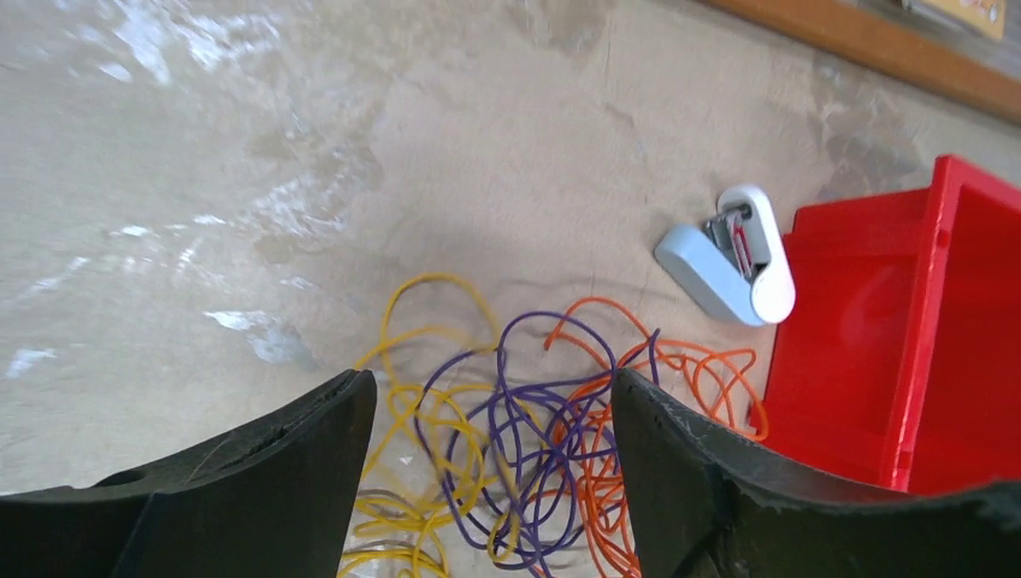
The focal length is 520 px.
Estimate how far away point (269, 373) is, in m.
0.190
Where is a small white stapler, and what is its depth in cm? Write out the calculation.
Position in the image: (725, 259)
Edges: (707, 221), (777, 322)
Size in pixels = sqrt((777 - 707)^2 + (322 - 221)^2) = 123 px
Actual size: about 5.7 cm
Distance = focal length * actual size / size in pixels = 520 * 5.7 / 123 = 24.1 cm
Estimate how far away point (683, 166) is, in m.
0.254
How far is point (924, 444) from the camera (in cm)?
28.9
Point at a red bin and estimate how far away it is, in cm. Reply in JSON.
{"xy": [895, 385], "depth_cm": 20.9}
